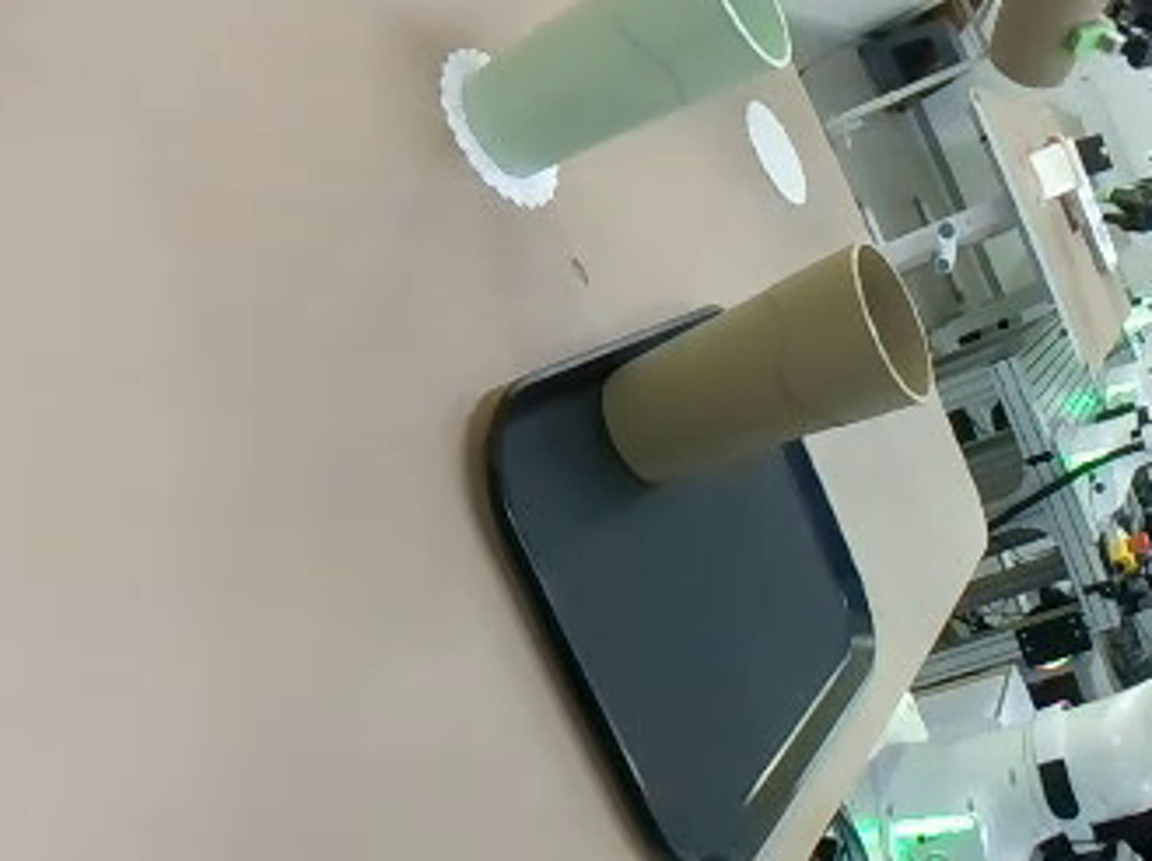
est. length of the tan cup at column 821, row 351 (centimetres)	17.0
depth at the tan cup at column 821, row 351 (centimetres)	59.3
the tan cup at column 821, row 351 width across (centimetres)	7.3
